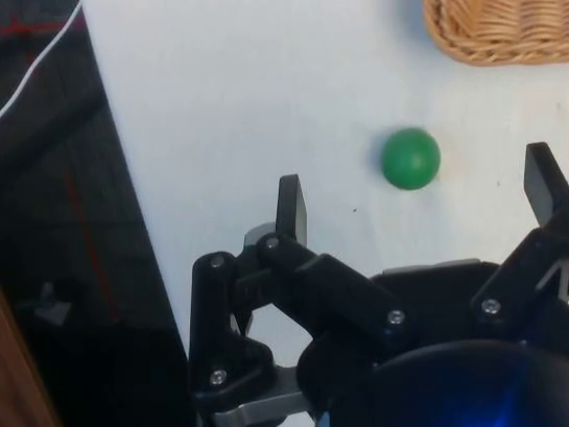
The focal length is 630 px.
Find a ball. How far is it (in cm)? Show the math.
Pixel: (409, 159)
Edges: (410, 127), (410, 190)
Apparent size = 190 - 127 = 63 px
Real size ≈ 4.3 cm
Depth = focal length × real size / apparent size = 630 × 4.3 / 63 = 43.0 cm
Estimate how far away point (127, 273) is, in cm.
155.9
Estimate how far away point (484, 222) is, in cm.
49.8
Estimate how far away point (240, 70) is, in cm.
45.5
